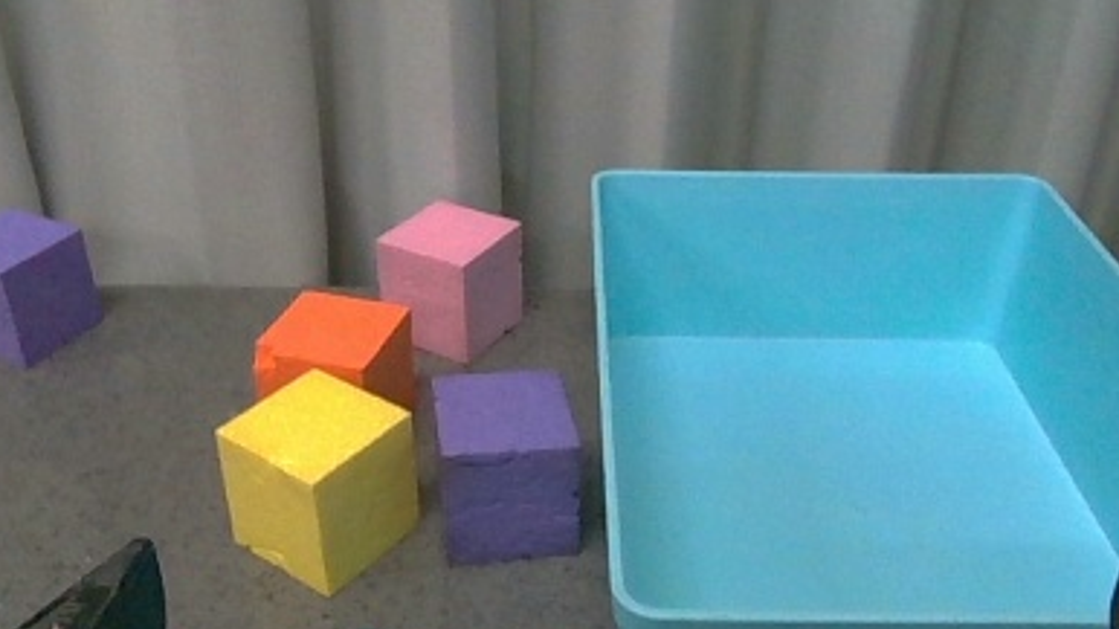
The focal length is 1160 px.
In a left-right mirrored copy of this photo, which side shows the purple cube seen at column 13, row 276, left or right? right
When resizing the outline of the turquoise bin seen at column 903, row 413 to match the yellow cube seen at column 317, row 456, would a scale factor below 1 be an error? no
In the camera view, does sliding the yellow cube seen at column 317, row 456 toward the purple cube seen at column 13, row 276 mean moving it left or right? left
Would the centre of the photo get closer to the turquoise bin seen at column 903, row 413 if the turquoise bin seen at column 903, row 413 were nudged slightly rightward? no
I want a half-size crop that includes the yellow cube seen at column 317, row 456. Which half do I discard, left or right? right
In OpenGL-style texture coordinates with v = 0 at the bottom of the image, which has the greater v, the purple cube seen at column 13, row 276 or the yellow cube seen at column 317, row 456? the purple cube
